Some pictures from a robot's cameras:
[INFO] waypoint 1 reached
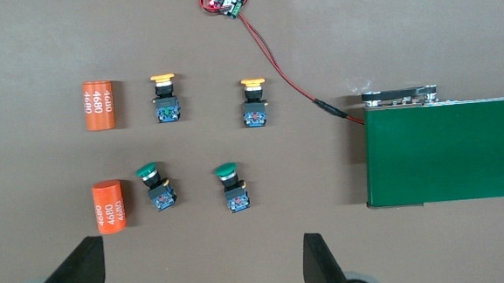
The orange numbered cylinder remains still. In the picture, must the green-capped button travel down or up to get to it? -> up
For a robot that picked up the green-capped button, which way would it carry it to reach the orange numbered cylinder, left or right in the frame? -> left
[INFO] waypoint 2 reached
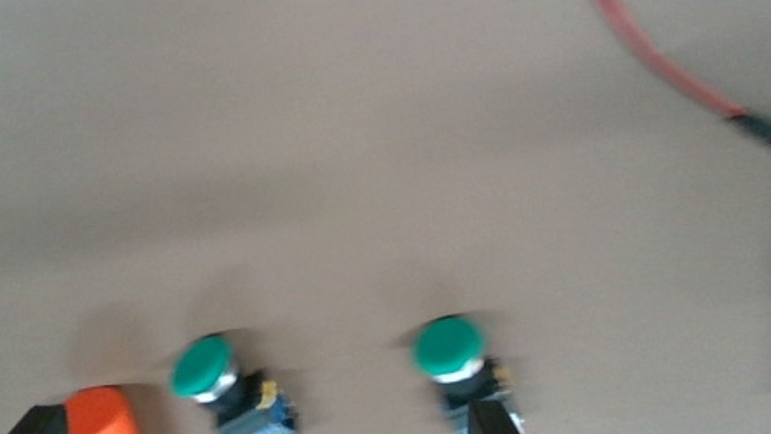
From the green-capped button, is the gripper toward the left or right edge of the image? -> right
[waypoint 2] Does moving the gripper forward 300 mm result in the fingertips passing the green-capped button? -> yes
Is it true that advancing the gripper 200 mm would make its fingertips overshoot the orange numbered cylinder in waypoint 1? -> no
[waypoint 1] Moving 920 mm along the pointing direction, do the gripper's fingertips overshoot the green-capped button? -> yes
